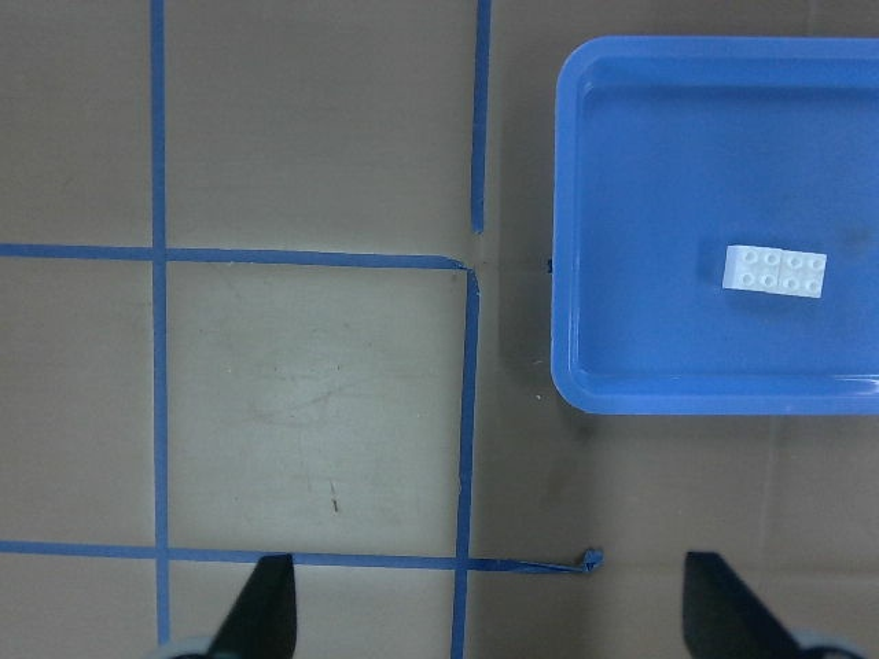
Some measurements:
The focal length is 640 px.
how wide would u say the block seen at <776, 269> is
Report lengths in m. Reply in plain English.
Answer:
Measured across, the block seen at <776, 269> comes to 0.033 meters.
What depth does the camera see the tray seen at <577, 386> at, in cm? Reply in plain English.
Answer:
Measured from the camera, the tray seen at <577, 386> is 46.3 centimeters away.
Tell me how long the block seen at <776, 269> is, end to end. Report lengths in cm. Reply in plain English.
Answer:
In real life, the block seen at <776, 269> is about 7.0 centimeters long.
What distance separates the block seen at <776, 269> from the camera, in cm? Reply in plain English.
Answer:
The z-distance from the camera to the block seen at <776, 269> is 46.3 centimeters.
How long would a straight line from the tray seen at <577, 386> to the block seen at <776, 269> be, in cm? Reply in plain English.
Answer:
The segment joining the tray seen at <577, 386> and the block seen at <776, 269> has a length of 16.8 centimeters.
